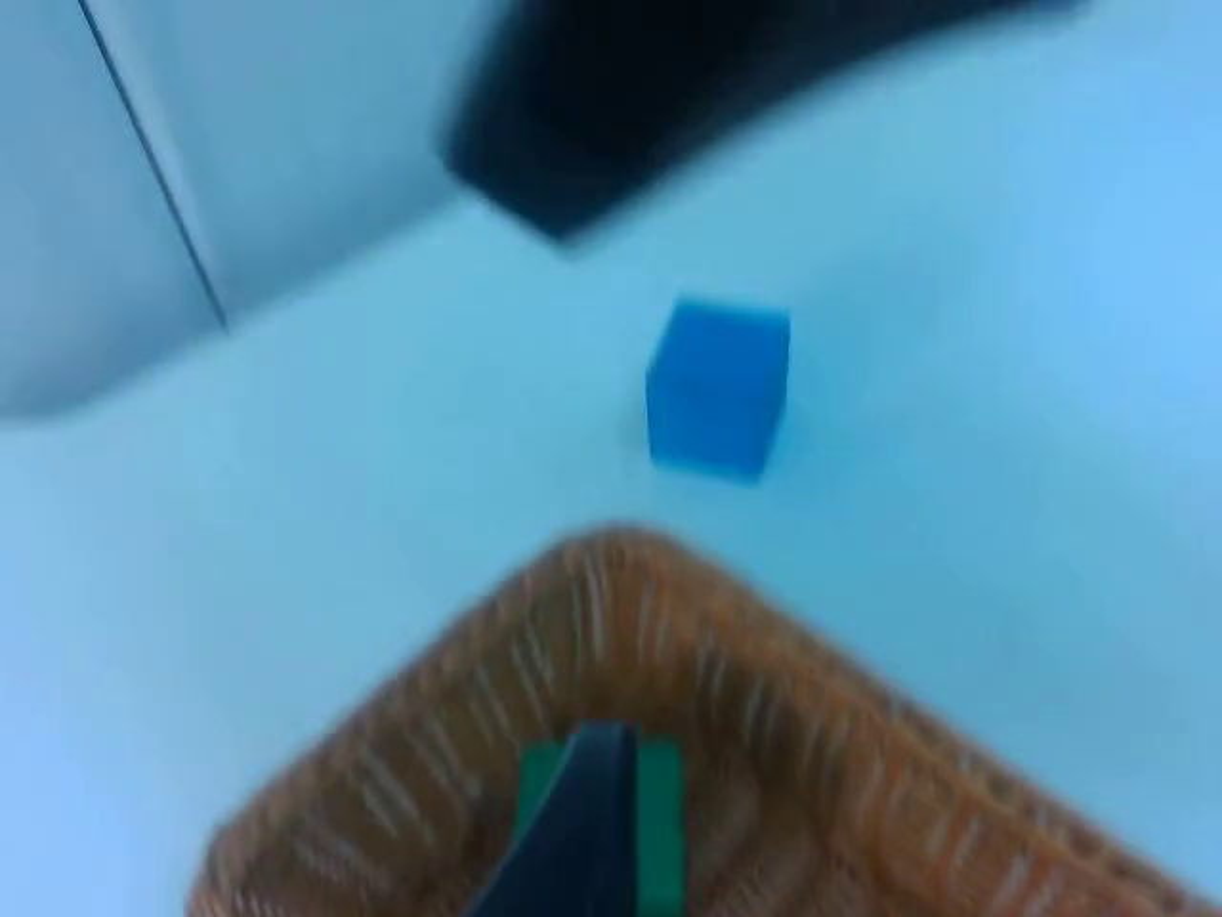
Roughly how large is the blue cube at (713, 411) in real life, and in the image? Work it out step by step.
Physical span ≈ 7.0 cm
Edge pixels: (707, 471), (725, 307)
Apparent span = √((725 − 707)² + (471 − 307)²) = 165 px
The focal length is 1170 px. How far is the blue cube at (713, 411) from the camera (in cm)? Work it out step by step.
Depth = focal length × physical span / apparent span = 1170 × 7.0 / 165 = 49.6 cm
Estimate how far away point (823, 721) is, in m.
0.373
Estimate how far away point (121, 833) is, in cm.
42.0
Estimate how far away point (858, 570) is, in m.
0.470
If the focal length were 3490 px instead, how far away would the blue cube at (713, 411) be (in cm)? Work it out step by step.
Depth = focal length × physical span / apparent span = 3490 × 7.0 / 165 = 148.1 cm
